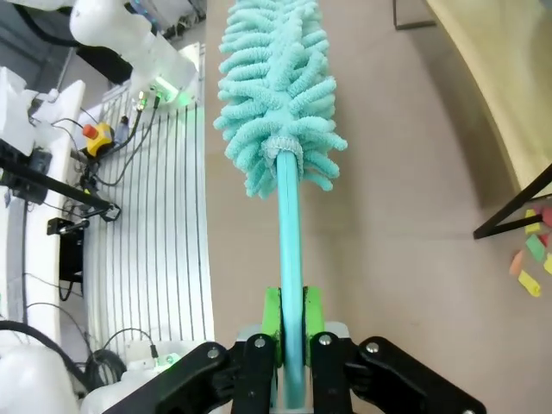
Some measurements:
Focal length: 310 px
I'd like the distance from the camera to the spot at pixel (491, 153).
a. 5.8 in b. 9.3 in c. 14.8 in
c.
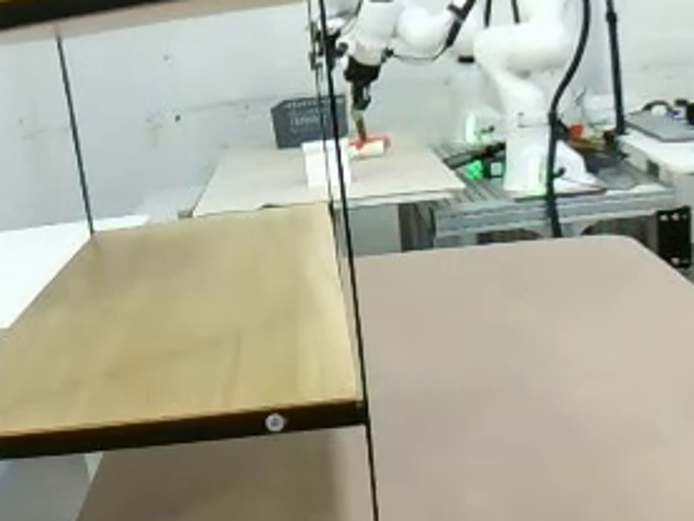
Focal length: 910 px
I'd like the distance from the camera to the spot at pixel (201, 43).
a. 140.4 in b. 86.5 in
a.
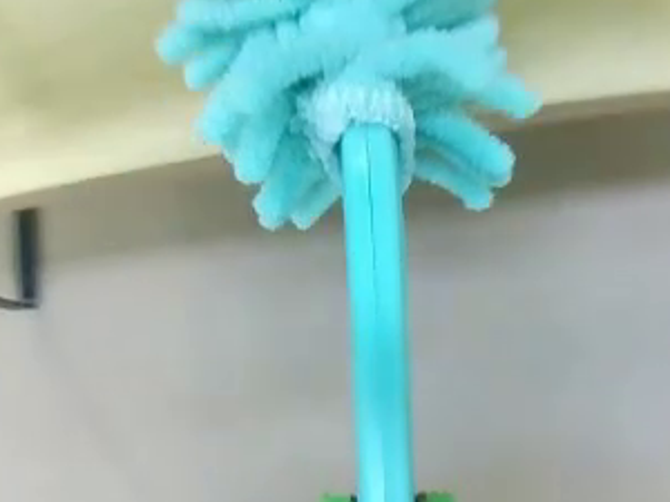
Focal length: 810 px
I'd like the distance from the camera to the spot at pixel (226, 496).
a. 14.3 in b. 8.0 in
a.
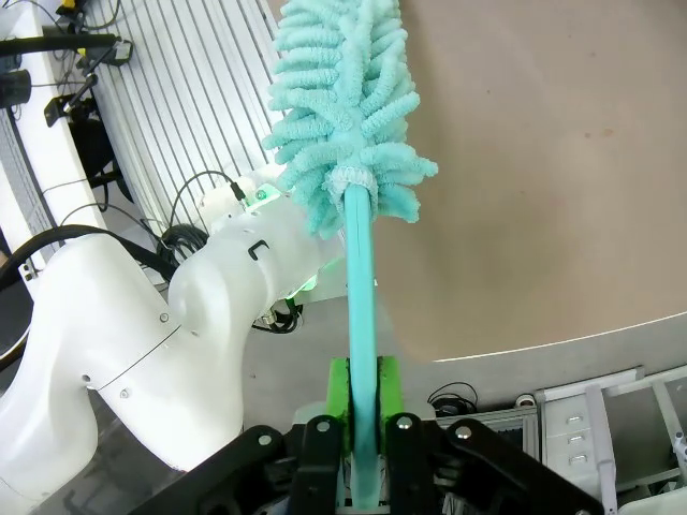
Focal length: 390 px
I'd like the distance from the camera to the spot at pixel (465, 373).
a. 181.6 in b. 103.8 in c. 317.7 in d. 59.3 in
d.
